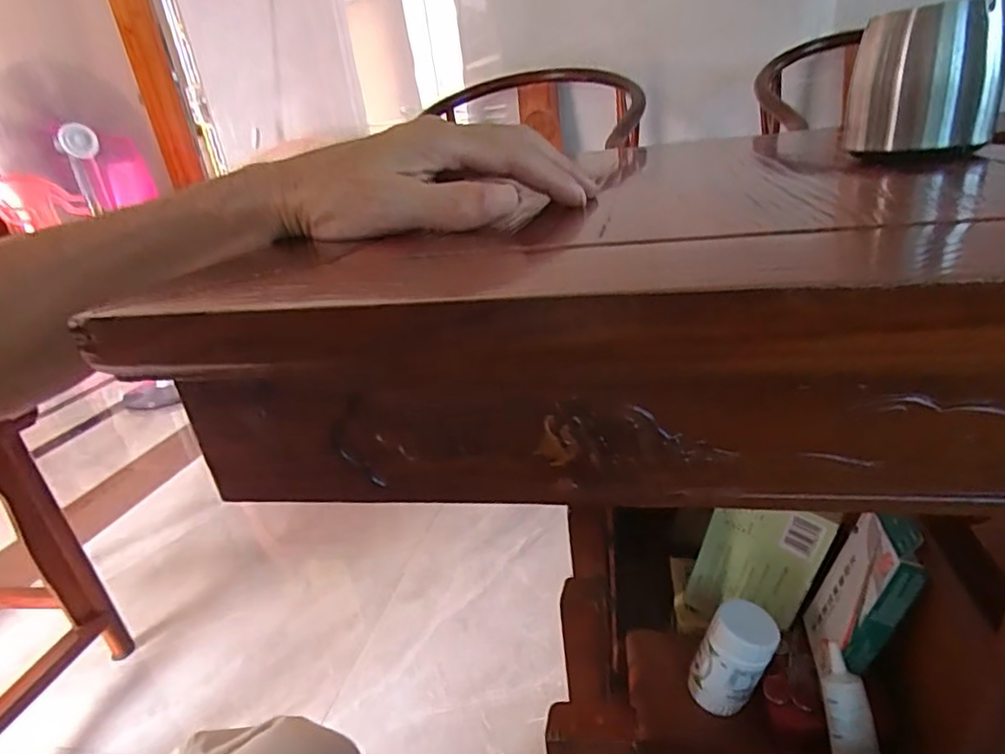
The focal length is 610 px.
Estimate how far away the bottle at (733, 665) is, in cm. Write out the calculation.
Endpoints: (759, 606), (705, 711)
Actual size ≈ 9.9 cm
Size in pixels = √((759 - 705)² + (711 - 606)²) = 118 px
Distance from the camera = focal length × actual size / size in pixels = 610 × 9.9 / 118 = 51.2 cm
